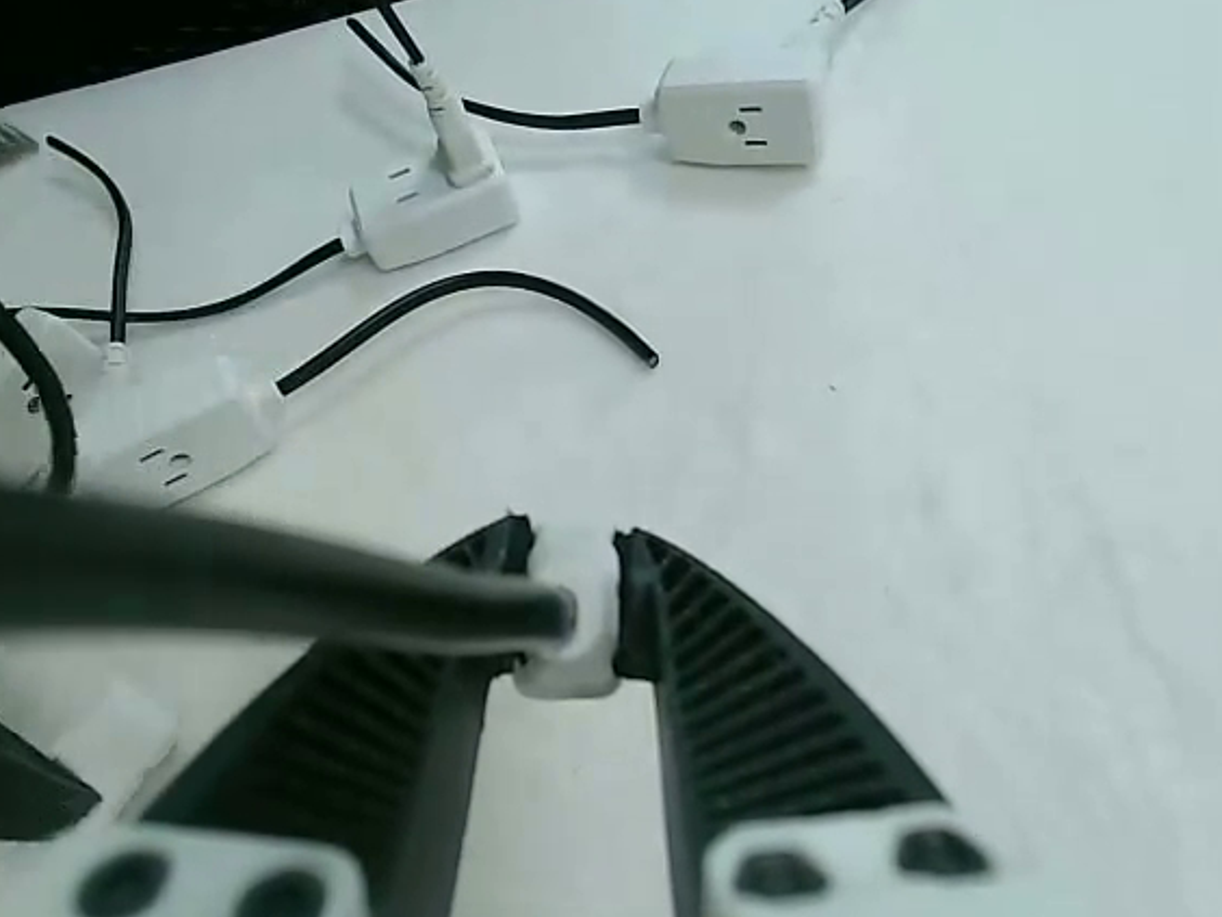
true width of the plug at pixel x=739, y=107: 3.1 cm
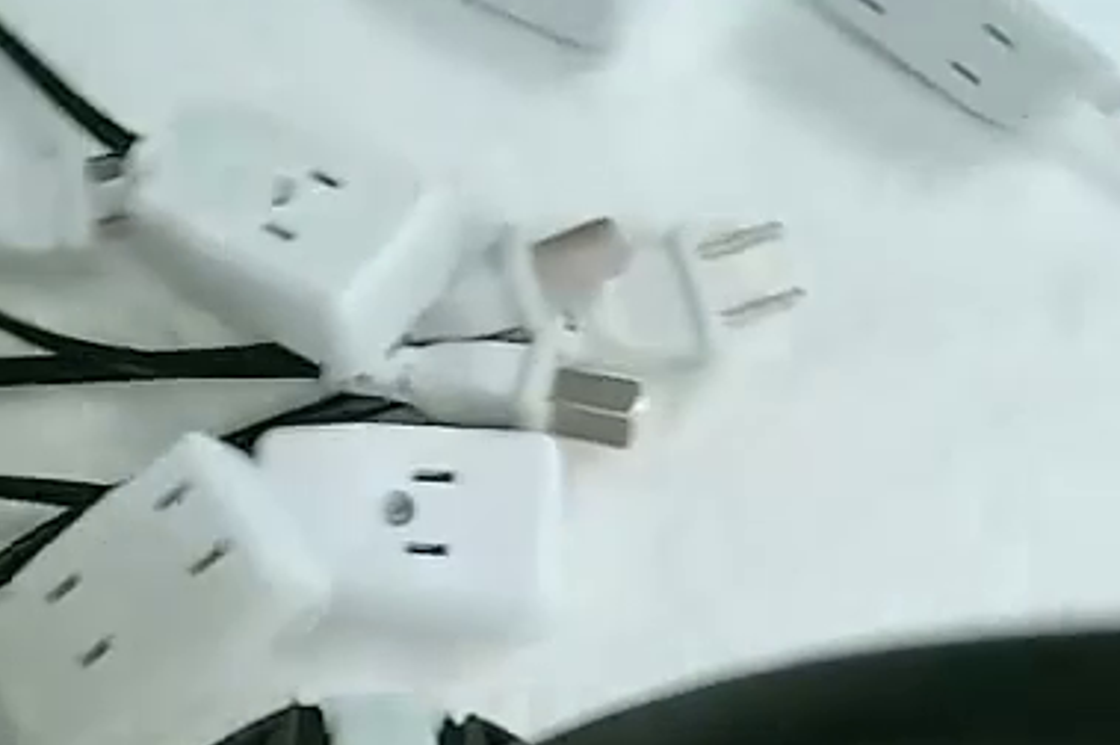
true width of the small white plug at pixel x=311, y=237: 3.4 cm
